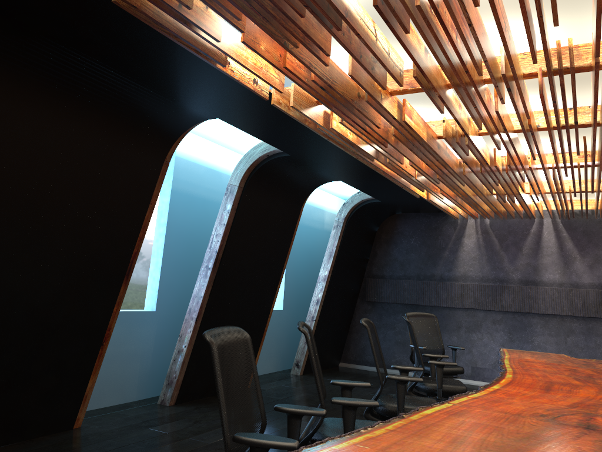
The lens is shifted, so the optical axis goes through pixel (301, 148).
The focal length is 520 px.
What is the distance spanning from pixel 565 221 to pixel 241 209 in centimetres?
598

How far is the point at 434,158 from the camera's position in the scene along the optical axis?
564 cm

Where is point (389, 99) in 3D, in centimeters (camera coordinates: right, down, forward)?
(74, -41, 433)

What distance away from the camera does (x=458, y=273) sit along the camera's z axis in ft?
31.9

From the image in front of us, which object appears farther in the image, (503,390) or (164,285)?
(164,285)

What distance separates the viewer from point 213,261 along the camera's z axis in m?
6.39

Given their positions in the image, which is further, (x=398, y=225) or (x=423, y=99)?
(x=398, y=225)

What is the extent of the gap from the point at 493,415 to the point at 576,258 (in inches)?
273

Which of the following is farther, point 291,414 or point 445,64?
point 445,64

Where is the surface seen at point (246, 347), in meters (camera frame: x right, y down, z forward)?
(-0.31, 1.14, 2.95)

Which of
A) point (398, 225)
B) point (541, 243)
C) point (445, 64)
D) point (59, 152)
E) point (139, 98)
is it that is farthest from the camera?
point (398, 225)

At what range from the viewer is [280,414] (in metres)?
6.10

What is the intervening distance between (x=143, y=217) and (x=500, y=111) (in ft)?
11.6

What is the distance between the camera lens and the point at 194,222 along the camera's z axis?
7522mm

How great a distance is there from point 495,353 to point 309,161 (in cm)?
536

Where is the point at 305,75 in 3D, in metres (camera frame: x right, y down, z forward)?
(0.04, -0.53, 3.78)

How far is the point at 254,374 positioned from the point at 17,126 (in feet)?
8.68

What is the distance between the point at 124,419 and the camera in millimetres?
5462

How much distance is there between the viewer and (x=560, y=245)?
9.03 meters

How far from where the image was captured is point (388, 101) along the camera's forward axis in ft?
14.1

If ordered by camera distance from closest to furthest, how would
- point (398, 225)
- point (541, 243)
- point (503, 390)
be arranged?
point (503, 390), point (541, 243), point (398, 225)

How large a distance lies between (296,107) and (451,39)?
163 cm

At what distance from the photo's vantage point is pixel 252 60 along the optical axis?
3.66 m
